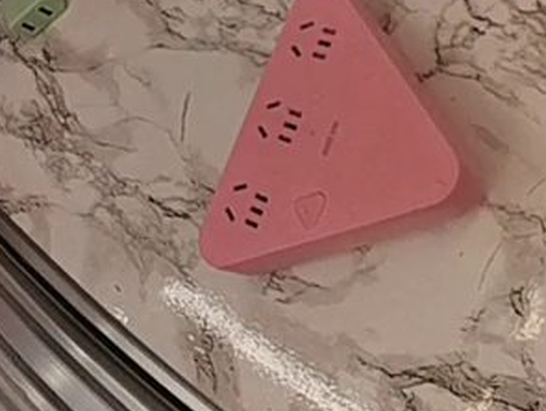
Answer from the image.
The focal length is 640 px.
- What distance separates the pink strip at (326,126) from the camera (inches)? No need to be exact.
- 11 inches
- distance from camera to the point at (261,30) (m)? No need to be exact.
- 0.35 metres
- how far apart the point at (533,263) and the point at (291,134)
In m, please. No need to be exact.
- 0.13 metres
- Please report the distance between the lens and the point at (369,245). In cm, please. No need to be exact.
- 31 centimetres
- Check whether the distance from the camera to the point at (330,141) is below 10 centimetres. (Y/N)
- N
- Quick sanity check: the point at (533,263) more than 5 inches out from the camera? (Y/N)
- Y
